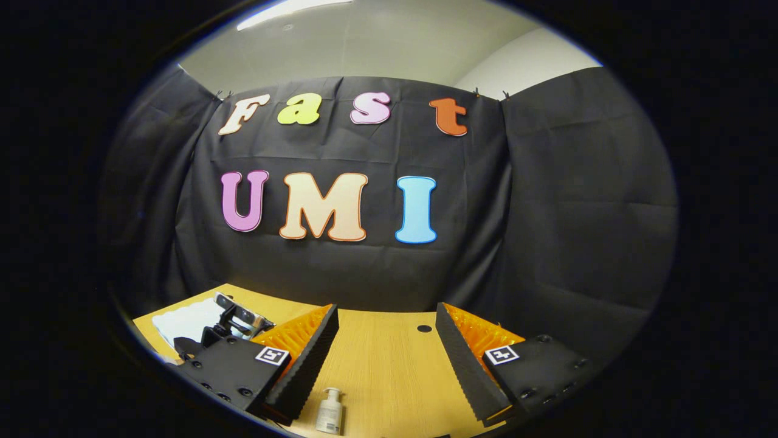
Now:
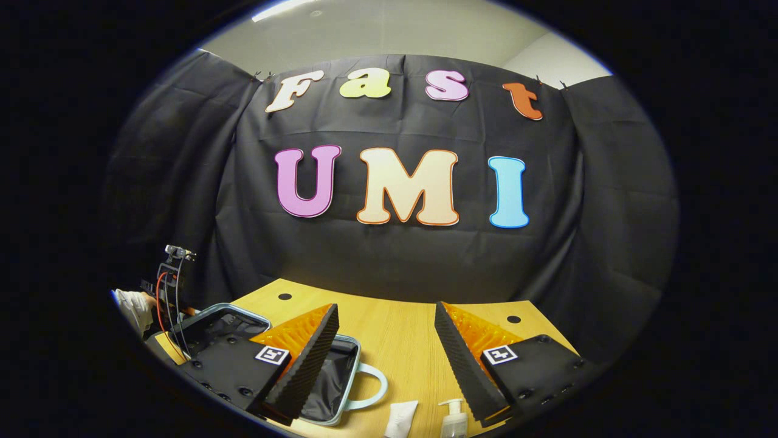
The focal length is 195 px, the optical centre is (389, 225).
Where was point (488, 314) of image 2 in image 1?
[397, 322]
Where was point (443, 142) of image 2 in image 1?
[357, 165]
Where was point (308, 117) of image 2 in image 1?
[249, 142]
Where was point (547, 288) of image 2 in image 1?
[472, 299]
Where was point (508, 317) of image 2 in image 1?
[418, 327]
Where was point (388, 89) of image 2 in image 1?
[316, 115]
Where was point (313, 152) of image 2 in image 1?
[249, 176]
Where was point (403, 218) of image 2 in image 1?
[317, 234]
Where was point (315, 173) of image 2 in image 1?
[249, 194]
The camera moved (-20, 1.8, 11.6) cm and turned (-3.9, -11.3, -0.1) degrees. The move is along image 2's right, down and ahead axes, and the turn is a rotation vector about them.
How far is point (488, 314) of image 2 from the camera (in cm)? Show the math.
Match in image 1: (397, 322)
Lens distortion: too large to triangulate
Estimated depth: about 58.9 cm
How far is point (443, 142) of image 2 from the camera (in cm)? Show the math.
Match in image 1: (357, 165)
Lens distortion: too large to triangulate
Estimated depth: about 68.4 cm
